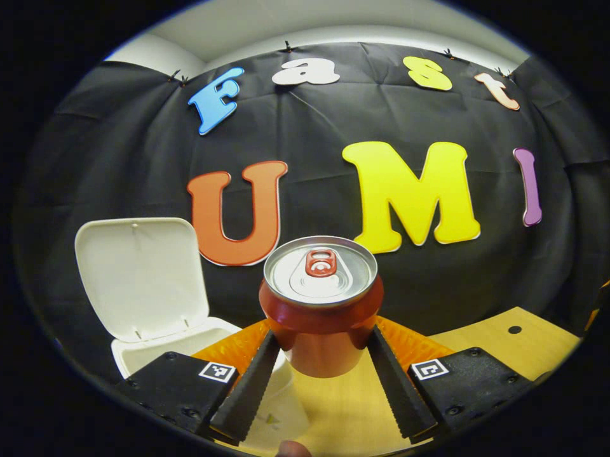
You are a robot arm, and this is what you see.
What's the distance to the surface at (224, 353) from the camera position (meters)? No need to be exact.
Looks like 0.09m.
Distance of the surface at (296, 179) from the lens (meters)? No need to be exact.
I'd estimate 0.49m.
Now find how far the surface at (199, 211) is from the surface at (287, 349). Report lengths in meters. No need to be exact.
It comes to 0.53m.
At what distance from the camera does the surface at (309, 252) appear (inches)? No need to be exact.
Maybe 4in.
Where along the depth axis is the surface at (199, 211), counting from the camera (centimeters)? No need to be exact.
Somewhere near 53cm.
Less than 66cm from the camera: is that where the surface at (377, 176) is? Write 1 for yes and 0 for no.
1
